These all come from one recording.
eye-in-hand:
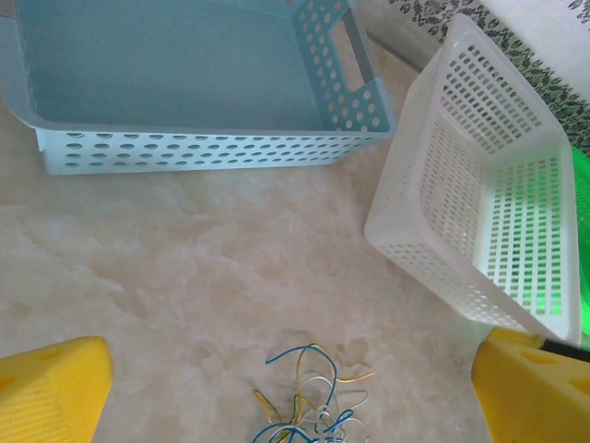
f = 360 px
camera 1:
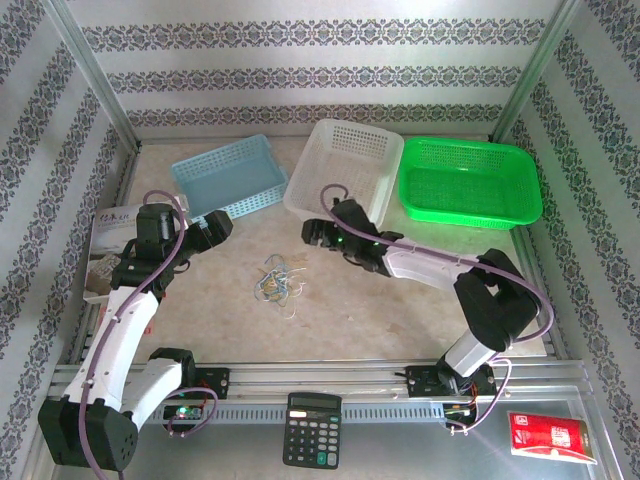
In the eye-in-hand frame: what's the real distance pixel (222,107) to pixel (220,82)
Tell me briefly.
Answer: It comes to 28 mm.
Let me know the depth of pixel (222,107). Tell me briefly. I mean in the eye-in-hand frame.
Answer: 342 mm from the camera.
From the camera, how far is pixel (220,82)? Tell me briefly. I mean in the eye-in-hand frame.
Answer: Approximately 349 mm.
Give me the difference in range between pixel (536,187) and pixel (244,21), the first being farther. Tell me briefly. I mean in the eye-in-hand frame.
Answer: Roughly 117 mm farther from the camera.
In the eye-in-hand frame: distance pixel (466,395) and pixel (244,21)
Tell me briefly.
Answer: My estimate is 483 mm.
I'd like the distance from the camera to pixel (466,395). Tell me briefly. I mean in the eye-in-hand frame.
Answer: Maybe 409 mm.
